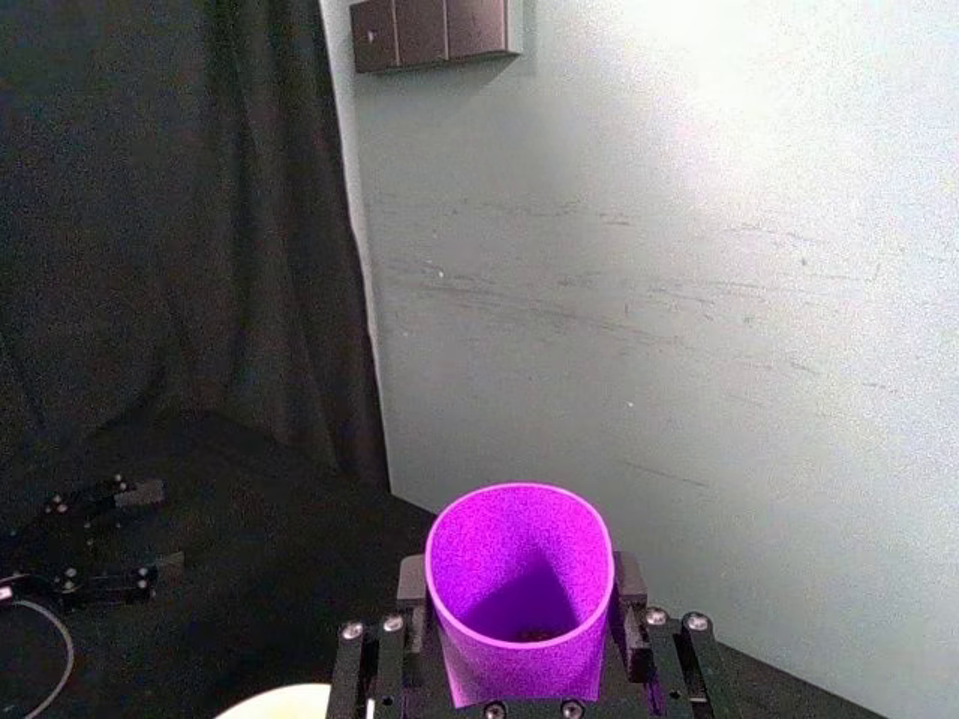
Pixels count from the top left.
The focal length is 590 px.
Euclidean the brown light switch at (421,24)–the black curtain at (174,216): 422 mm
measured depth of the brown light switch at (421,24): 755 mm
